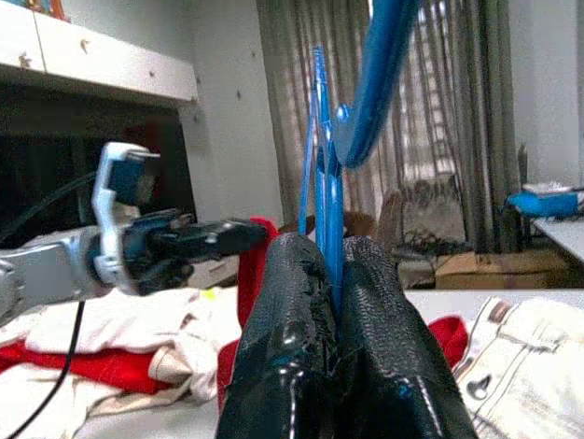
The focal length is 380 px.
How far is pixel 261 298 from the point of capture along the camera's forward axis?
7.2 cm

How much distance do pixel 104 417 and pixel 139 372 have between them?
66mm

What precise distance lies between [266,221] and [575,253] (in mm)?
899

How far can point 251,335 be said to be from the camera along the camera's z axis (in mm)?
64

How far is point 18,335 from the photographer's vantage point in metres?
0.57

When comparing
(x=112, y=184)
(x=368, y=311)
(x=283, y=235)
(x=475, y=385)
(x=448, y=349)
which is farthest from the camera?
(x=448, y=349)

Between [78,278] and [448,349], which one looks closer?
[78,278]

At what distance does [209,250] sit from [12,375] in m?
0.46

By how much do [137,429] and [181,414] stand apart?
5.3 cm

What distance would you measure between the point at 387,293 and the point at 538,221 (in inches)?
57.65

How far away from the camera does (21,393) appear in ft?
1.70

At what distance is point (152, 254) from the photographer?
30.3cm

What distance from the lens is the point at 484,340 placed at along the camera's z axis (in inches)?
15.25

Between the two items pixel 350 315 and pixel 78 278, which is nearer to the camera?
pixel 350 315

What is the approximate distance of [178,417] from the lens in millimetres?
480

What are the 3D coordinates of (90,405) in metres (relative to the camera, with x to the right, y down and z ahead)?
(-0.273, 0.251, 0.508)

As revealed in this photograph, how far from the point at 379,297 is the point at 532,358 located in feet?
1.18

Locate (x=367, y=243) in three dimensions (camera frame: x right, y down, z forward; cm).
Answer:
(1.7, 0.5, 8.7)

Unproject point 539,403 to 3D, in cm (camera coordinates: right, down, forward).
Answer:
(20.6, 15.3, 31.3)

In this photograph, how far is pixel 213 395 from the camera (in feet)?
1.70

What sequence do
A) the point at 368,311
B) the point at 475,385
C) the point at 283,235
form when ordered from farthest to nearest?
the point at 475,385
the point at 283,235
the point at 368,311

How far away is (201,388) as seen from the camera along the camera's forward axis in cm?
52.0

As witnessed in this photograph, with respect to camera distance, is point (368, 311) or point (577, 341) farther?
point (577, 341)
